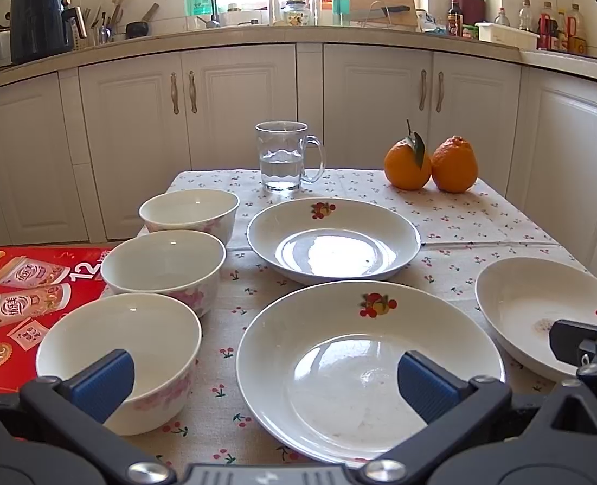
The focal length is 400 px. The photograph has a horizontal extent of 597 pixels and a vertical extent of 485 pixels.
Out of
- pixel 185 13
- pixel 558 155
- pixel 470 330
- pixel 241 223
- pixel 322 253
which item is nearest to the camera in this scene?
pixel 470 330

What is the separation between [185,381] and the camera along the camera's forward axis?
21.7cm

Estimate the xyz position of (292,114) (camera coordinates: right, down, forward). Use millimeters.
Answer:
(-16, -424, 1292)

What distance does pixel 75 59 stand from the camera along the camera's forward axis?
1.10 m

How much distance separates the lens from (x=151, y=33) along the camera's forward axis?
1.52 meters

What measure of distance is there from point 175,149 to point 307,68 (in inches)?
20.35

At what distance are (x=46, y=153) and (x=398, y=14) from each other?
152.3 centimetres

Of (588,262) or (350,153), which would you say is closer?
(588,262)

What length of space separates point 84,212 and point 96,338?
132.7 centimetres

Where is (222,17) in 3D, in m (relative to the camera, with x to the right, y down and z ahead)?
(-0.310, -0.970, 1.526)

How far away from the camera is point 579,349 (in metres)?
0.12

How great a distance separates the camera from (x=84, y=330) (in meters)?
0.25

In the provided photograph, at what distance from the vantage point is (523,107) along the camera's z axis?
1.28 metres

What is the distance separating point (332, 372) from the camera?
276mm

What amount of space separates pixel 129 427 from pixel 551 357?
0.32 metres

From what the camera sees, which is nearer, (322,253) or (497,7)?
(322,253)

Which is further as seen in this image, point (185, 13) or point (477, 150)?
point (185, 13)

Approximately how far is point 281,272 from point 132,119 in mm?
1130

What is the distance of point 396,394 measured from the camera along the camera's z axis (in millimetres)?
256

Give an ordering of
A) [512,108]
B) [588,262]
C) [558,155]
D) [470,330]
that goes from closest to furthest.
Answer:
[470,330]
[588,262]
[558,155]
[512,108]

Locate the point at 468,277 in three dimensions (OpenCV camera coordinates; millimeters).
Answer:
(181, 36, 403)

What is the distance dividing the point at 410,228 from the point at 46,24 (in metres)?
1.41

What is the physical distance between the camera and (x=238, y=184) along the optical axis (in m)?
0.64
